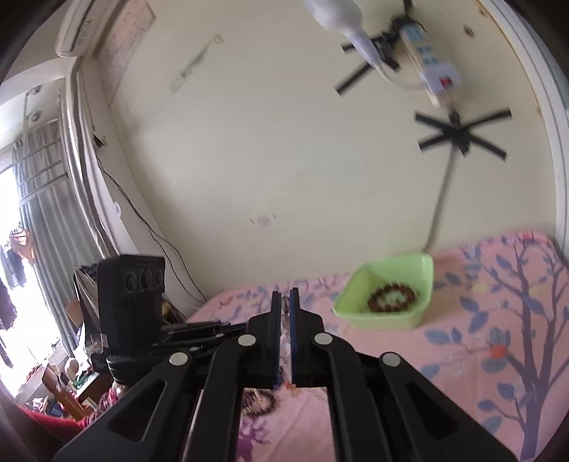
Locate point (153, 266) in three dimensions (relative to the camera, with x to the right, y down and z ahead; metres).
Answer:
(-0.130, 0.023, 0.185)

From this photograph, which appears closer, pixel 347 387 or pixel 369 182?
pixel 347 387

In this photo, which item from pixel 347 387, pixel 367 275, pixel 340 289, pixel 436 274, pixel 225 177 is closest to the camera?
pixel 347 387

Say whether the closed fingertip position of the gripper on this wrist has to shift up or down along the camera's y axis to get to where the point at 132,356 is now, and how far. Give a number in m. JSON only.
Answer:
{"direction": "down", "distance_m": 0.047}

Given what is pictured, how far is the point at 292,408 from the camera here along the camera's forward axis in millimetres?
262

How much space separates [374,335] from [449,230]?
0.268 meters

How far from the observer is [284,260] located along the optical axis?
622 mm

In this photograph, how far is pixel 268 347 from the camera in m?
0.076

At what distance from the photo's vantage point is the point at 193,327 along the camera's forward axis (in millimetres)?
197

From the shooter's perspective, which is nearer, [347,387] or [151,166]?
[347,387]

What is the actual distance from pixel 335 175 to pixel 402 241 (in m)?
0.205

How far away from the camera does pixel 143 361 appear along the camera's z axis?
10.8 cm

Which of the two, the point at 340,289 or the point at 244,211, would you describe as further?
the point at 244,211

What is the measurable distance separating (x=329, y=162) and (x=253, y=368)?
430 mm

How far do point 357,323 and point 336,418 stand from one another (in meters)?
0.336

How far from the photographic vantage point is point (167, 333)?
0.174 m

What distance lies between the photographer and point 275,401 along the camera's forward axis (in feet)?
0.938

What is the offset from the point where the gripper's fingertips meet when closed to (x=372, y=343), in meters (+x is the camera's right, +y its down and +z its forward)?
(0.142, 0.130, 0.183)

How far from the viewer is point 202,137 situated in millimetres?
536

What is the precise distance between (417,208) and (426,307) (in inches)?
8.41

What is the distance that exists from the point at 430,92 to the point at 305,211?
376 mm

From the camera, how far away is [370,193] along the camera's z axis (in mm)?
418

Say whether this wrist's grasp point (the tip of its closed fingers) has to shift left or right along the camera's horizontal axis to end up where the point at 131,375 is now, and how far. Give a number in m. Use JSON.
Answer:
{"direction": "left", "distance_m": 0.108}

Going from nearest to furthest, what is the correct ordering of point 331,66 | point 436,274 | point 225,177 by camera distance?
point 331,66 < point 436,274 < point 225,177

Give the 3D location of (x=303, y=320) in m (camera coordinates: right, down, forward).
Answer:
(0.008, 0.035, 0.092)

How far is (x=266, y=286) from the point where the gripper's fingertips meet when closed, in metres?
0.596

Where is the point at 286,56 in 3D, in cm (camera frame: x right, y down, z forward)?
(0.2, -39.0, 33.5)
